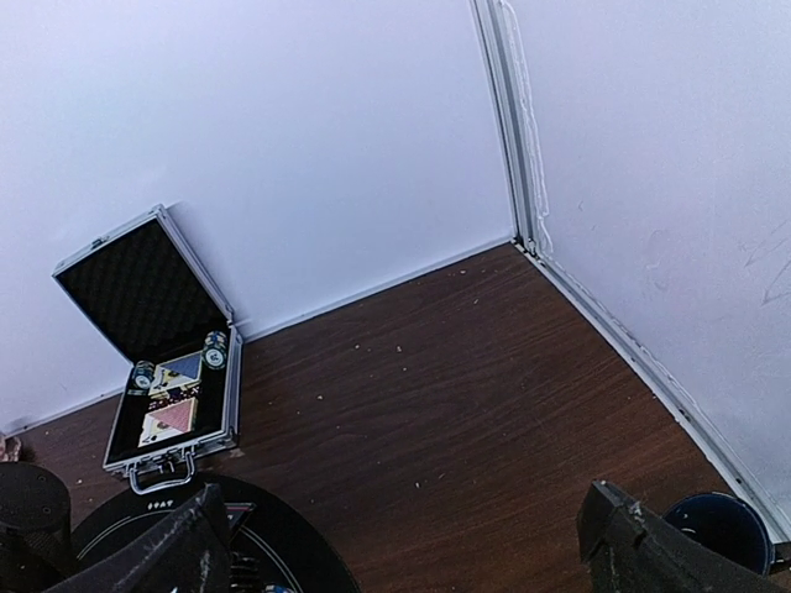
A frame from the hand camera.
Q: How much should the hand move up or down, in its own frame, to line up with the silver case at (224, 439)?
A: Down 245 millimetres.
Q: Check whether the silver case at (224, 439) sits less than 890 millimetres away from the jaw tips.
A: Yep.
